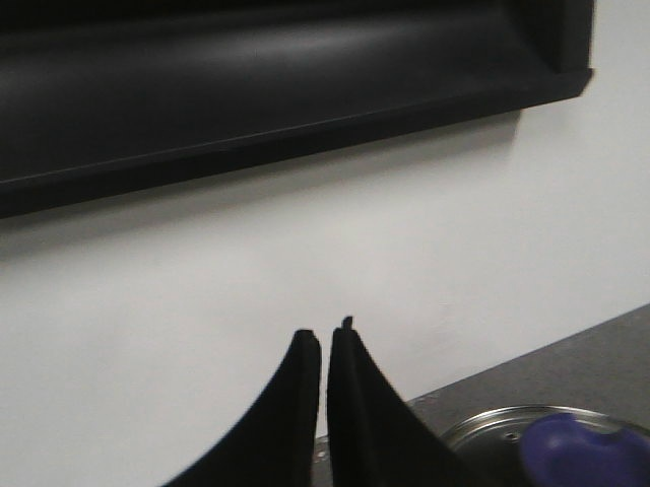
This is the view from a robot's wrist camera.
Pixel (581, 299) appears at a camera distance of 24.4 in.
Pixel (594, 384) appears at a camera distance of 21.5 in.
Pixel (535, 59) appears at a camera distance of 16.6 in.
